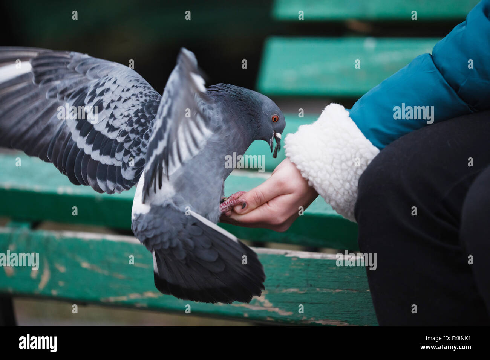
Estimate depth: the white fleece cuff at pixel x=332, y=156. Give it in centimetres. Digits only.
82.9
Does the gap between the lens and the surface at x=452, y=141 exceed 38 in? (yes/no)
no
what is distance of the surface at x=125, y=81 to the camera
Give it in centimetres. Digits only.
98.5
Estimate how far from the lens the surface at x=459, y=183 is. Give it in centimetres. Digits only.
74.0
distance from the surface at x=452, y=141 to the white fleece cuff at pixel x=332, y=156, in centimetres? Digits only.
13.8
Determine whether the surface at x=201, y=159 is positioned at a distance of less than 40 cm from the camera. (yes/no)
no
